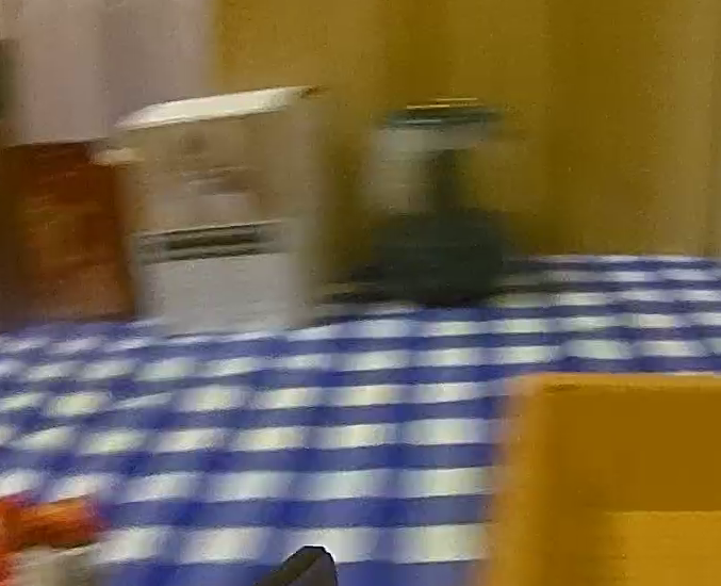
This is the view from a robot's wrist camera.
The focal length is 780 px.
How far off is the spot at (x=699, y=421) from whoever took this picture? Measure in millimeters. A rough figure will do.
359
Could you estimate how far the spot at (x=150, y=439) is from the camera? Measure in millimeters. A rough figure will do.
508
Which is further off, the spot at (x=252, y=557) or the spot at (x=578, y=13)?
spot at (x=578, y=13)
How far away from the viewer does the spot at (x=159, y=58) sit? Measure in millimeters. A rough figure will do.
1616
